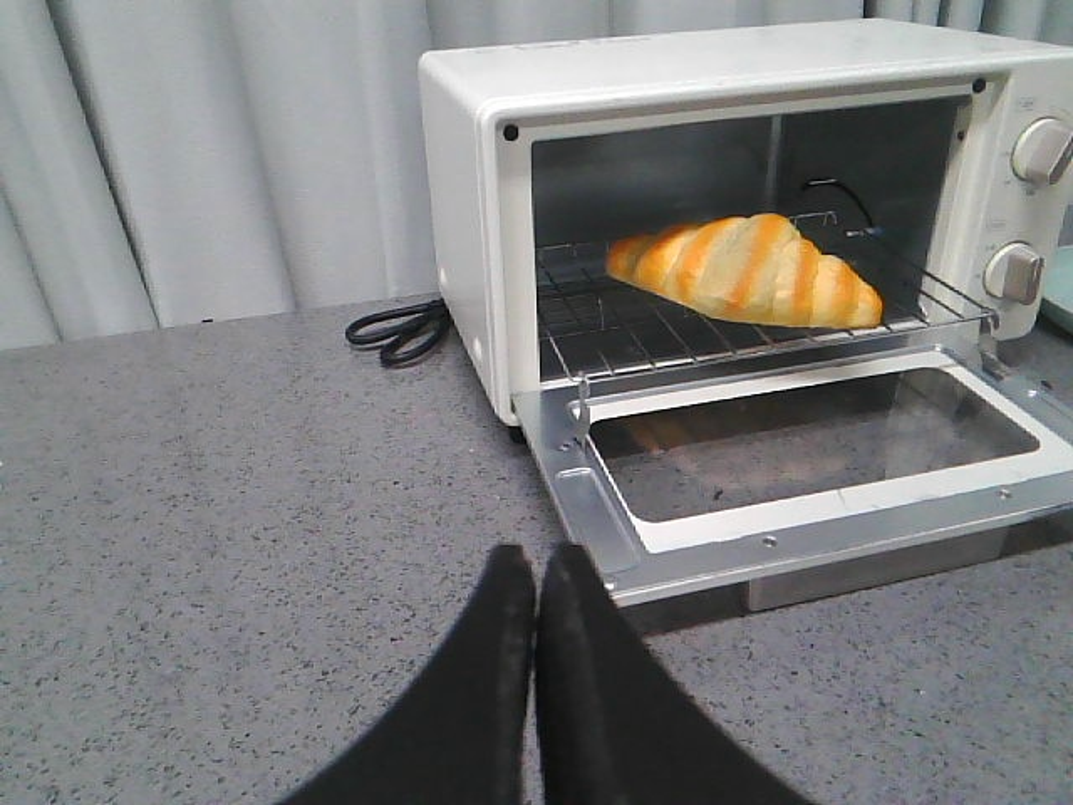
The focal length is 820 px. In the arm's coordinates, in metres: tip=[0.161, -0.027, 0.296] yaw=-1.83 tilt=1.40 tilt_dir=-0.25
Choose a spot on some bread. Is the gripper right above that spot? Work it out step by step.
Bread: at (735, 269)
Where the gripper would land: below the picture
Error right in the picture ≈ 0.105 m
Error up in the picture ≈ 0.322 m
Picture right, in the arm's axes = (cos(yaw), sin(yaw)) = (cos(-1.83), sin(-1.83)) = (-0.256, -0.967)
Picture up, in the arm's axes = (-sin(yaw), cos(yaw)) = (0.967, -0.256)
Move = error right × picture right + error up × picture up = 0.105 × (-0.256, -0.967) + 0.322 × (0.967, -0.256) = (0.284, -0.184) m
Target = tip + move = (0.161, -0.027) + (0.284, -0.184) = (0.445, -0.211) m
Length of the move = √(0.284² + (-0.184)²) = 0.338 m
Lined up (within 0.02 m)? 0.338 ≥ 0.02, so no
